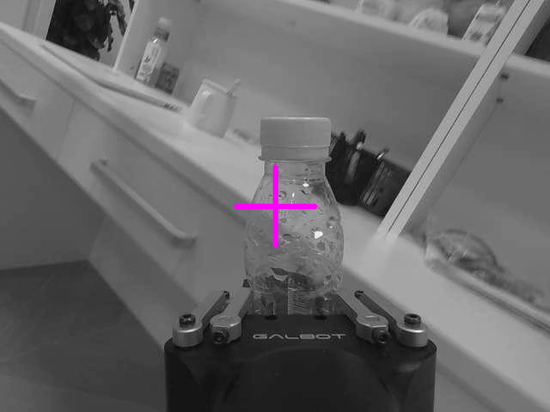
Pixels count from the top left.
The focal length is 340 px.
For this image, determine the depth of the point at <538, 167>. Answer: 26.8 in
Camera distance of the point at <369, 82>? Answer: 34.6 in
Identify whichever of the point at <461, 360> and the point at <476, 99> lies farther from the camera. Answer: The point at <476, 99>
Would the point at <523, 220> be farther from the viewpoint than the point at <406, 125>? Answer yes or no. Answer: No
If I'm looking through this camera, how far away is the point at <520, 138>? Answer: 27.3 in
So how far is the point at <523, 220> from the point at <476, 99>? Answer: 12.1 in
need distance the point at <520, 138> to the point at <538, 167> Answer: 2.7 in
